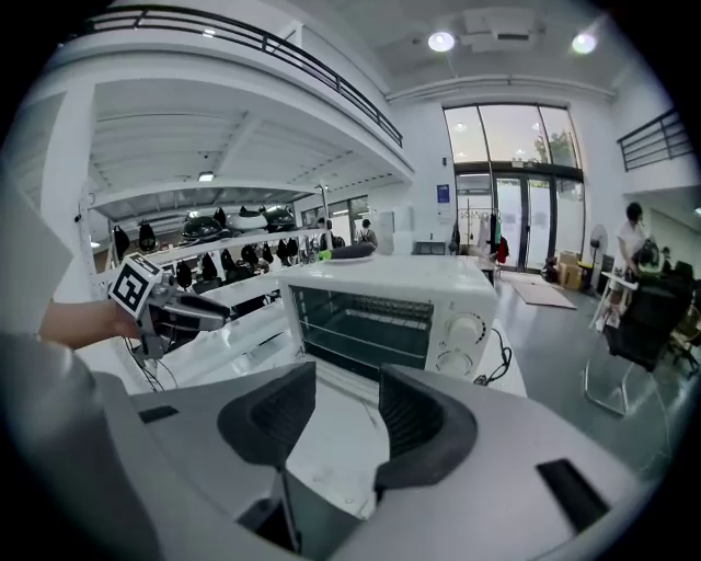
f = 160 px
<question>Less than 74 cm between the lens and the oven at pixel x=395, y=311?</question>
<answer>Yes.</answer>
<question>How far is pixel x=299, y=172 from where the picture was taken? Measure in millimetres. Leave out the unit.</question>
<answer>3155</answer>
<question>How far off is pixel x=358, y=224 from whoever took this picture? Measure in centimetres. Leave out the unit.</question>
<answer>510.0</answer>
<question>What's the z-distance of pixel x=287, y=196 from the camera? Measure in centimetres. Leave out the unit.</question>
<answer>156.0</answer>
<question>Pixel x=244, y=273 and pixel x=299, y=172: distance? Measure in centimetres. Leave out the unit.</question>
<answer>267.6</answer>
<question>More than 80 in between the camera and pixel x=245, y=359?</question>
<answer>No.</answer>
